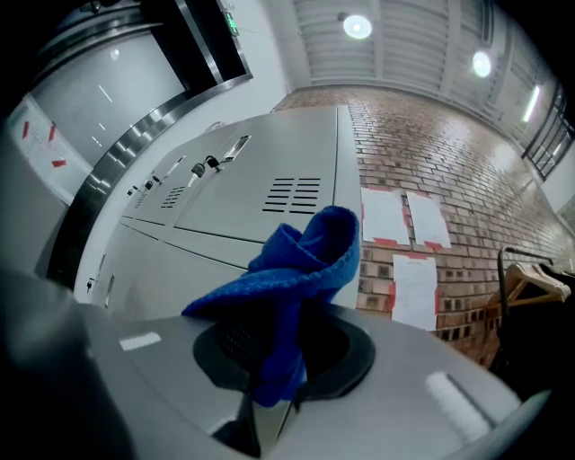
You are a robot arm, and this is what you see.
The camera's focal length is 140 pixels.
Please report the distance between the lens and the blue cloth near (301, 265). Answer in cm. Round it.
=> 7 cm
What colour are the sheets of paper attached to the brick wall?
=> White.
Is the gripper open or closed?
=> Closed on the fabric.
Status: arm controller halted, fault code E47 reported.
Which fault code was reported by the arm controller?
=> E47.
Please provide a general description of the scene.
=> A gripper holds a piece of fabric in front of pale metal cabinets with vents and locks. Behind them is a brick wall with sheets of paper taped to it, beneath a light-coloured ceiling with lamps. A glass-fronted or glossy panel with a dark frame is visible on the left.
